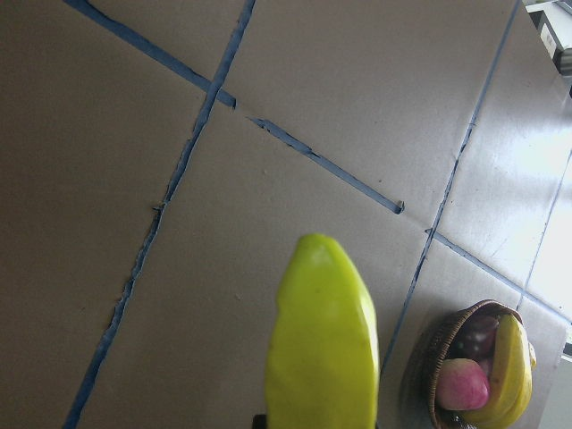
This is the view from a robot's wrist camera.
(1) How far does the spot at pixel <531, 121> lie from the point of view of this shot?
Solution: 74.5 cm.
(2) Between the spot at pixel <346, 411> and the spot at pixel <297, 147>, how far is it?
Solution: 32.0 cm.
(3) quick q: the spot at pixel <481, 354> farther from cam than the spot at pixel <346, 54>?
Solution: Yep.
(4) What's the depth of the spot at pixel <11, 262> in this frame?
Solution: 28.5 cm.
(5) the depth at the spot at pixel <346, 411>?
Solution: 13.1 cm.
(6) Estimate the camera's range to the spot at pixel <297, 147>.
Solution: 42.2 cm.
(7) 32 cm: is the spot at pixel <276, 278> farther than that from the camera?
Solution: Yep.
(8) Report the point-to-point distance between the spot at pixel <346, 54> and the spot at pixel <11, 262>.
Solution: 36.0 cm.
